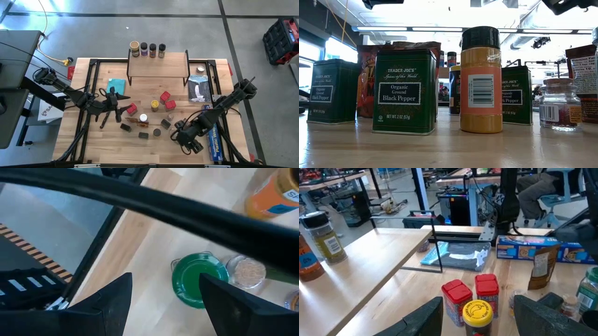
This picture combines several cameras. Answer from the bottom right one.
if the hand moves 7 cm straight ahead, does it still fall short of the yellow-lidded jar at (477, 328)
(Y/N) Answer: Y.
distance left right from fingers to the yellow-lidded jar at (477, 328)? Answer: Right by 1.8 cm.
